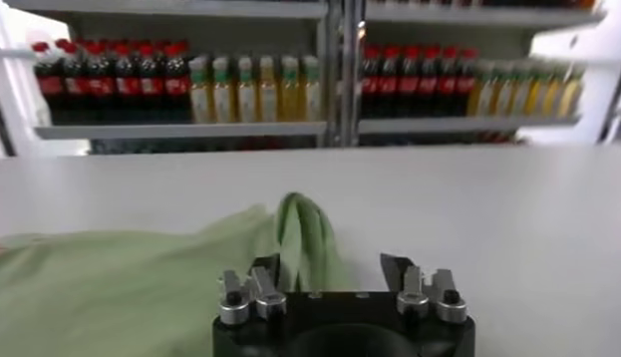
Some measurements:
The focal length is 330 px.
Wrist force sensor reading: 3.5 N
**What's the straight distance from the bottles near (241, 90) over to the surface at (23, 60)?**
119.0cm

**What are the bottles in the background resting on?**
Metal shelves

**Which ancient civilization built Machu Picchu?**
The Inca

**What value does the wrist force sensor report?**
The wrist force sensor reports 3.5 N.

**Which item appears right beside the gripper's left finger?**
A light green cloth

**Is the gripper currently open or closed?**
The gripper is open.

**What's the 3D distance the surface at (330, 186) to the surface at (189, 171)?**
20.8cm

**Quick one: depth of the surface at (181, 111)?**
105.1cm

